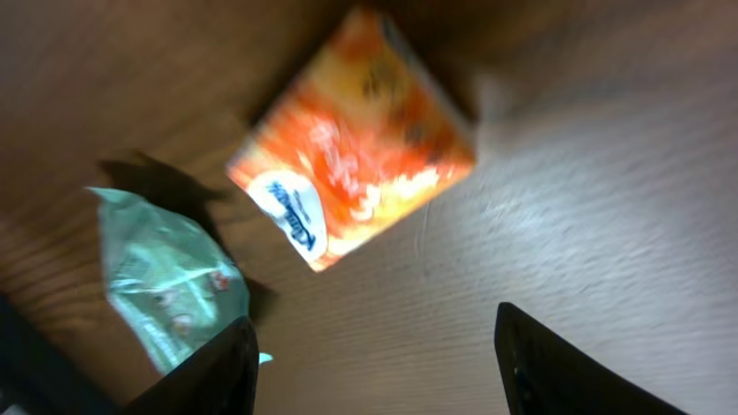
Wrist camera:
Determine if the orange box seen at (352, 143) sits right or left of the green packet in the picture.
right
Which way in the image, up or down, should the robot move the orange box seen at (352, 143) to put it at the green packet?
down
